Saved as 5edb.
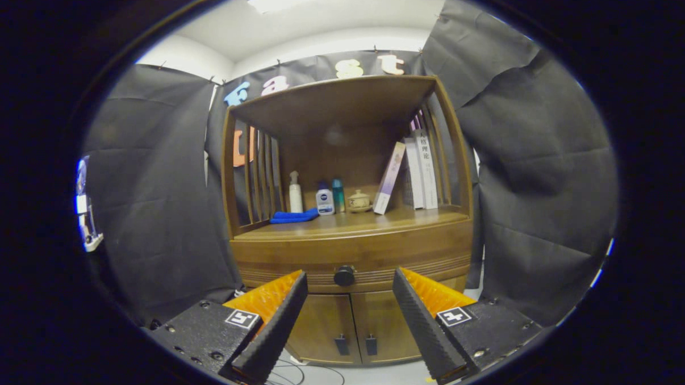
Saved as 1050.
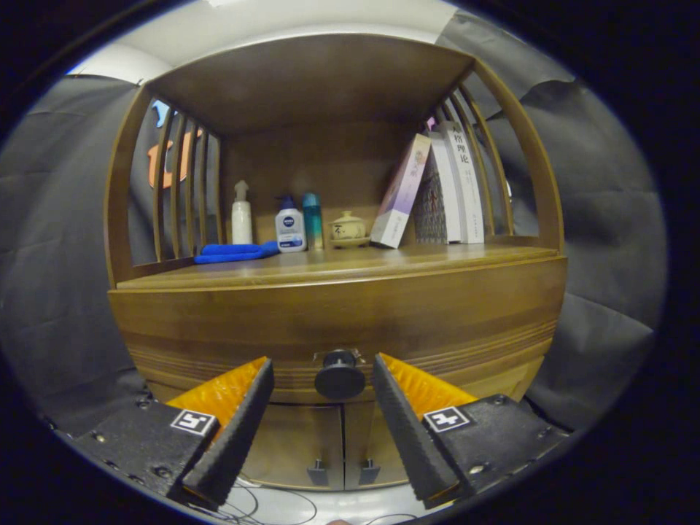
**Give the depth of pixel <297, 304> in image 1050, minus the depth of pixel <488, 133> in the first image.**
-0.483 metres

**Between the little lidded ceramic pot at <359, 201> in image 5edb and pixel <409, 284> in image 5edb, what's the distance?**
0.497 metres

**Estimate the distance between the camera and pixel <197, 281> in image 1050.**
0.184 metres

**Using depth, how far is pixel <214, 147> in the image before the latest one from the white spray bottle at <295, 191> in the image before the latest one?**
0.966 metres

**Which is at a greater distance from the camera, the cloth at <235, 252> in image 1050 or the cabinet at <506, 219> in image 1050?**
the cloth

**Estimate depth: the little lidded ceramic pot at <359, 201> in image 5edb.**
0.602 metres

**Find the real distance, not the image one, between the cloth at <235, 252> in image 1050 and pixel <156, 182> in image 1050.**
0.204 metres

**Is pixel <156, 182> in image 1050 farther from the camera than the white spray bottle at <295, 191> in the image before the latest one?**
no

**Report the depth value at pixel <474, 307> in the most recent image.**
0.185 metres

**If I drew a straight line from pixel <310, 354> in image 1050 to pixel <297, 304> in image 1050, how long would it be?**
0.051 metres

